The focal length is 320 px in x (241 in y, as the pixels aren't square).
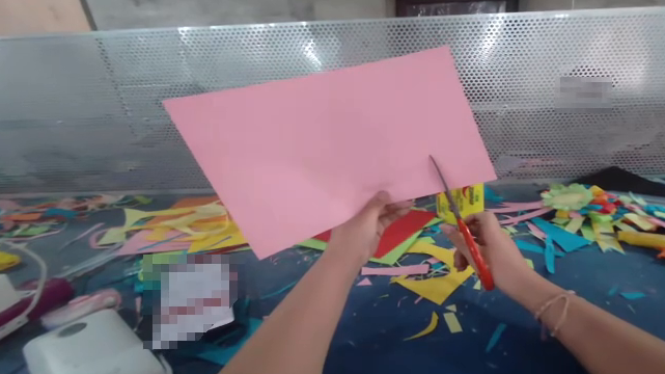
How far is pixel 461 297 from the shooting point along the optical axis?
1.238ft

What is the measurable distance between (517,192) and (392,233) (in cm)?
34.3

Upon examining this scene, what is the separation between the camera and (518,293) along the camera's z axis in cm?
29.1

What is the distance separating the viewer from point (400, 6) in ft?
7.30

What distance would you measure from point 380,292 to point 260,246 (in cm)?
18.0

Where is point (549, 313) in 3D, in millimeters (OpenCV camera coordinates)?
(192, 150, 270)

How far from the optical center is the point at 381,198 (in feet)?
1.26

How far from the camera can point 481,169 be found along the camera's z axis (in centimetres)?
35.8

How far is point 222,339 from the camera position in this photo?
38.3 cm

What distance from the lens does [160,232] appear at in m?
0.68

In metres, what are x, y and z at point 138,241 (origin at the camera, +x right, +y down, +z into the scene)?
(-0.327, 0.120, 0.658)

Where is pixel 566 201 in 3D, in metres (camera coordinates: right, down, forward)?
(0.423, 0.036, 0.525)

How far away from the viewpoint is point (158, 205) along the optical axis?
908 millimetres

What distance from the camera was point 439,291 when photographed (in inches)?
15.52
